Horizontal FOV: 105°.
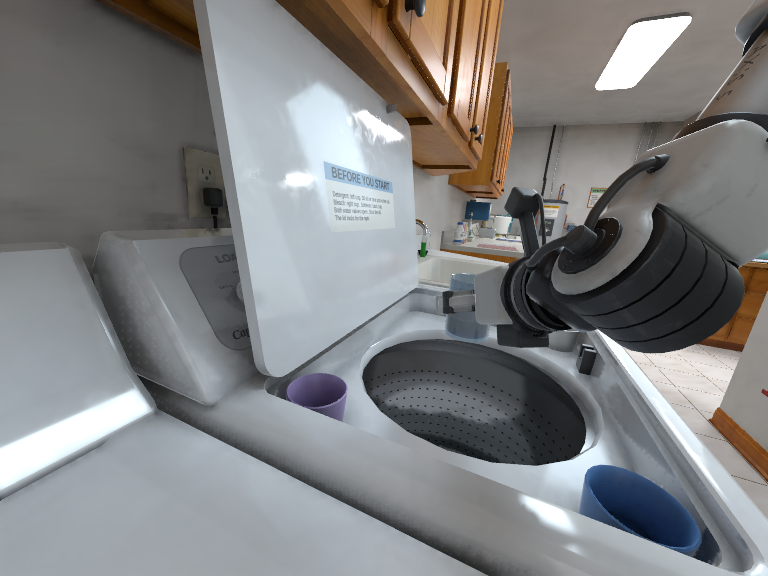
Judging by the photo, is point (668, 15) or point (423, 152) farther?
point (668, 15)

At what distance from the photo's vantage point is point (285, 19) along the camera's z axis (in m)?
0.35

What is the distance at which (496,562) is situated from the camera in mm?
199

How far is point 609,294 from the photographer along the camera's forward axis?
15.3 centimetres

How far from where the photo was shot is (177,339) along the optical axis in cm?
30.5

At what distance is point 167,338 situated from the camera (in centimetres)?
30.5

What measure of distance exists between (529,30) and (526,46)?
0.856ft

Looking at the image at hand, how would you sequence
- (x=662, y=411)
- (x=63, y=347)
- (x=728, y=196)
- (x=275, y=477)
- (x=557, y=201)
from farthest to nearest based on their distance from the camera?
(x=557, y=201) > (x=662, y=411) > (x=63, y=347) > (x=275, y=477) > (x=728, y=196)

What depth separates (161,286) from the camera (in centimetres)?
31.3

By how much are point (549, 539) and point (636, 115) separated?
608.1cm

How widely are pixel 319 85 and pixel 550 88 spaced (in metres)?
4.46

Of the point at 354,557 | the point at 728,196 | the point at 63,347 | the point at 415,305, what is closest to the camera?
the point at 728,196

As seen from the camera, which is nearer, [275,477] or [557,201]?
[275,477]

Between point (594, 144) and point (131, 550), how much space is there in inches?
253.84

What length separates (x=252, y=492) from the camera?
0.22 meters

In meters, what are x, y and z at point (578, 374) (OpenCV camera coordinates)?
(0.367, 0.163, 0.557)

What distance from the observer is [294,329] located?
36.9cm

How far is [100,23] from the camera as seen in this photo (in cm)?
37.9

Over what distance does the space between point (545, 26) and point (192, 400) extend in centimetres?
356.1

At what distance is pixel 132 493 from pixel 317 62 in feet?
1.67

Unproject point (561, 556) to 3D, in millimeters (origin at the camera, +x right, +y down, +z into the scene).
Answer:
(115, 174, 192)

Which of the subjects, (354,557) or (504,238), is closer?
(354,557)

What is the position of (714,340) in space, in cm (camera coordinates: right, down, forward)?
(345.5, 54.9, 308.6)
